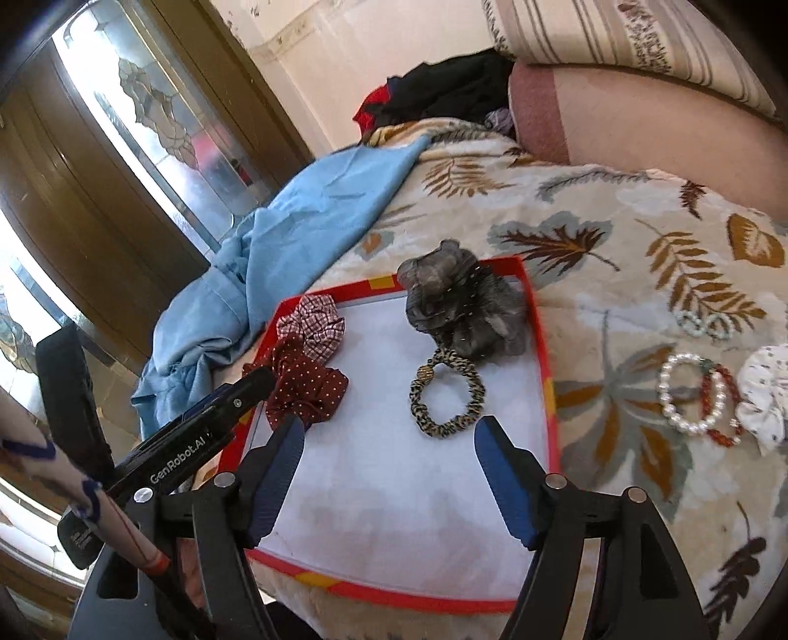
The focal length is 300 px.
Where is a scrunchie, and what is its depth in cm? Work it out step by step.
Location: (469, 309)
Edge pixels: (407, 260), (519, 354)
Span in the image = √((519 - 407)² + (354 - 260)²) = 146 px
Real span ≈ 10.5 cm
Depth = focal length × real span / span in the image = 300 × 10.5 / 146 = 21.6 cm
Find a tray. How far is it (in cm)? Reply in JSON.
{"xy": [389, 516], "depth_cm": 17.9}
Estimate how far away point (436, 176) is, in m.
0.444
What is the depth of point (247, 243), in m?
0.584
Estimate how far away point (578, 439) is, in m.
0.167
